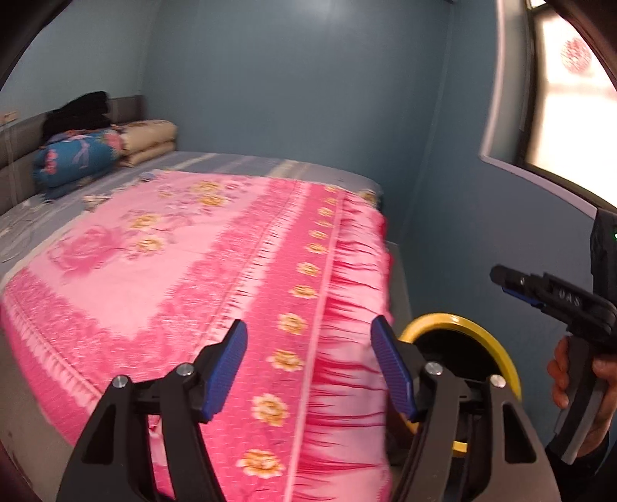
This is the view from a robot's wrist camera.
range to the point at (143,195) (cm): 80.6
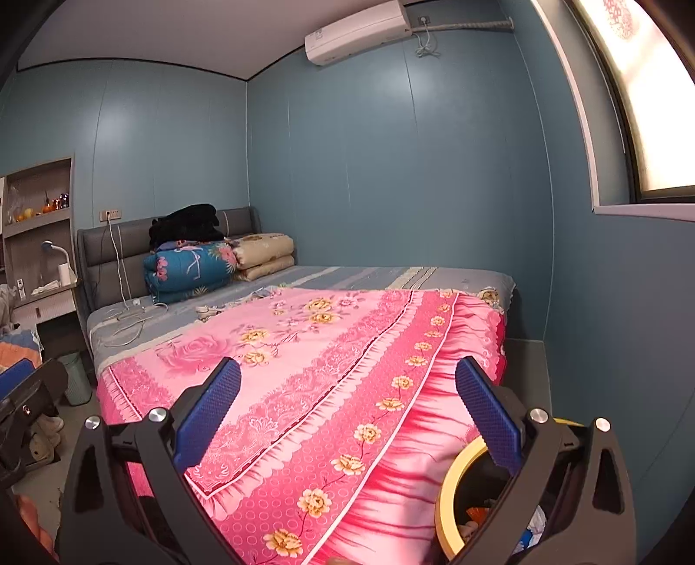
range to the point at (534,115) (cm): 111.3
